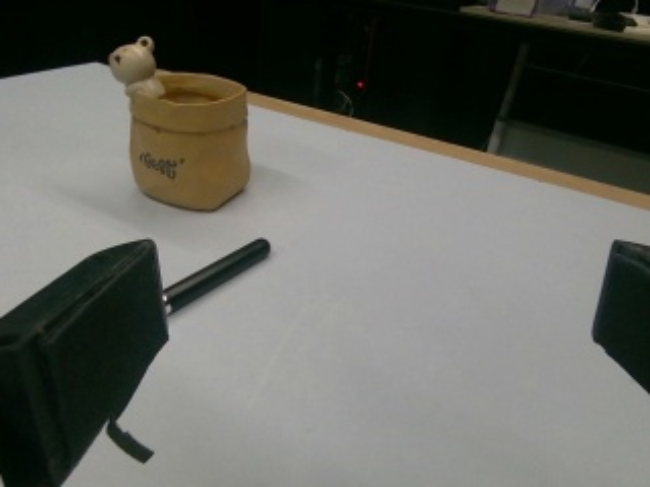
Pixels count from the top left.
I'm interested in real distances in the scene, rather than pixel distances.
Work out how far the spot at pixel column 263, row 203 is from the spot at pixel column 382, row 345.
15.7 centimeters
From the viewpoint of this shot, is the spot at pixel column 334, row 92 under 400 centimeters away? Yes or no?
Yes
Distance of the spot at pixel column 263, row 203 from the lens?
33.1 centimeters
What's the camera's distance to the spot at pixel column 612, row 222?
33.6 centimeters
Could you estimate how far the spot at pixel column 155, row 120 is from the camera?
28.2 centimeters
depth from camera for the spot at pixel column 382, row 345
21.9 centimeters
